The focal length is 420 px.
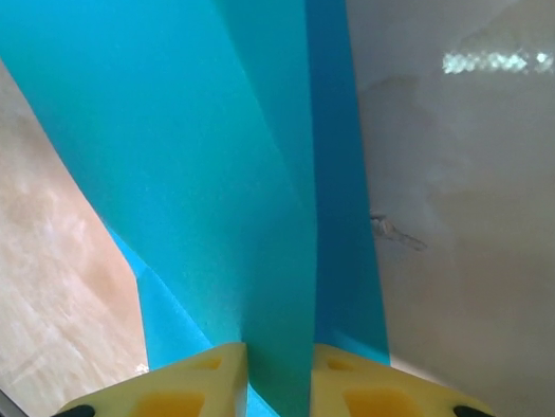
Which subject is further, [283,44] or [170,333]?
[170,333]

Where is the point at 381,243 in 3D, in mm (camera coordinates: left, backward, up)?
(-22, -91, -8)

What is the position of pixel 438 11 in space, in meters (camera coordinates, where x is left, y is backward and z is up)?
(-0.027, -0.070, 0.033)

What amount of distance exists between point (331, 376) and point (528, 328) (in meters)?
0.038

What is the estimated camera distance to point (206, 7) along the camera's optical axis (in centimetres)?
9.2

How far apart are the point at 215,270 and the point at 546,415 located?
0.269ft

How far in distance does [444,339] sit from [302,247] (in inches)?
1.41

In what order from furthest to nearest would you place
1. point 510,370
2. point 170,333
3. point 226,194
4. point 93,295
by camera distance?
point 93,295 → point 170,333 → point 226,194 → point 510,370

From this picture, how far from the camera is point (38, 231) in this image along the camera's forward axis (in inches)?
7.70

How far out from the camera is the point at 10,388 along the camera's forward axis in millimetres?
329

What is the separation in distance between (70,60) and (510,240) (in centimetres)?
13.4

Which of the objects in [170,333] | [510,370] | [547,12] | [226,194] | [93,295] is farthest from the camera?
[93,295]

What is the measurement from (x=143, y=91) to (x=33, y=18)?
58 mm

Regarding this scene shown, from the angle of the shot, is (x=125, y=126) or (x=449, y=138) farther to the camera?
(x=125, y=126)

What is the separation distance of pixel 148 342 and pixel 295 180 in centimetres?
10.1

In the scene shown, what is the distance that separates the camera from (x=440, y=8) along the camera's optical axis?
0.070 metres

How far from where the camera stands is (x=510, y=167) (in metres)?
0.071

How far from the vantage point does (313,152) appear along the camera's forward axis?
87 mm

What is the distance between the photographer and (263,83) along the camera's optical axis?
89 millimetres

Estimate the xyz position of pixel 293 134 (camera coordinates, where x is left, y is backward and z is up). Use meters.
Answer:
(-0.003, -0.089, 0.016)

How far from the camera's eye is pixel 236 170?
0.333 feet

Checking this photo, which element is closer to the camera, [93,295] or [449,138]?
[449,138]

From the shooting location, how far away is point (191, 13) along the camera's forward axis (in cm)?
9.5
